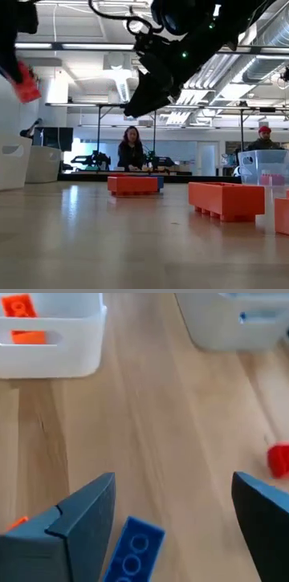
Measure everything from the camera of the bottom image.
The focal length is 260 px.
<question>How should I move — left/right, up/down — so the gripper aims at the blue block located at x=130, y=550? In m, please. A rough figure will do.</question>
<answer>left: 0.03, down: 0.09</answer>
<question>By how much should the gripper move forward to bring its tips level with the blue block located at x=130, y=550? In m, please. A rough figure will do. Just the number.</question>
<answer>0.06</answer>
